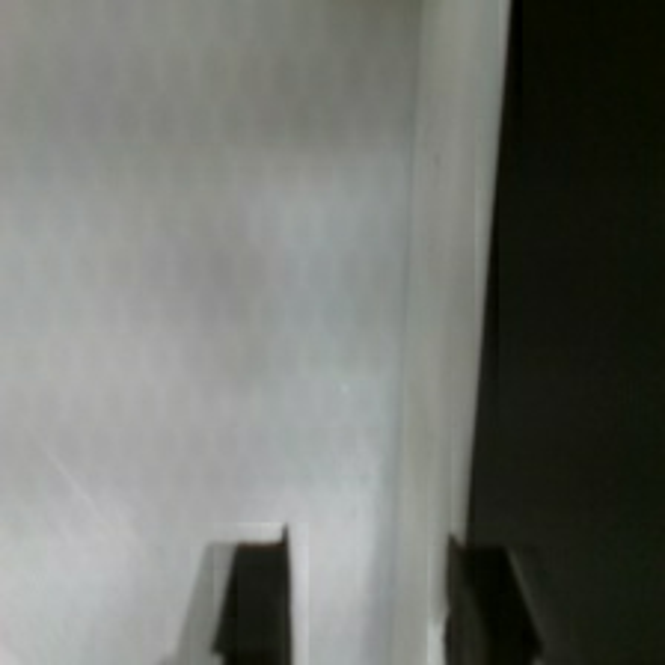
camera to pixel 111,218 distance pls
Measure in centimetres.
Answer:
10.0
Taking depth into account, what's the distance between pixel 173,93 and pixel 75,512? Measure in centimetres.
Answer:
6.1
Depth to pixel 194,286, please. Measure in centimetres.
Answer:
10.3
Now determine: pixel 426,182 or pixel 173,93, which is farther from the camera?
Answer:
pixel 426,182
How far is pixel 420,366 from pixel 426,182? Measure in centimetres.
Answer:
2.9
